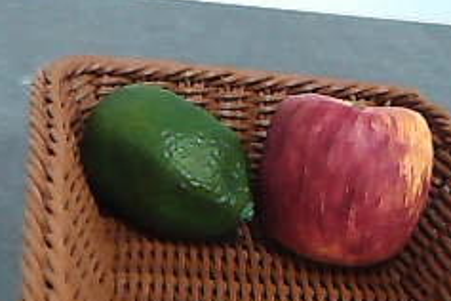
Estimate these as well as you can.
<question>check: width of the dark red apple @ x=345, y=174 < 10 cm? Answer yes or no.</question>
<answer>yes</answer>
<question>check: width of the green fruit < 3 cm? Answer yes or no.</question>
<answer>no</answer>
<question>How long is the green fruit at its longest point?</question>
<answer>8.1 cm</answer>
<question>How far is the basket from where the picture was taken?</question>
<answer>33.7 cm</answer>
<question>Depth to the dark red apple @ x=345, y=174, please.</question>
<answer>33.7 cm</answer>
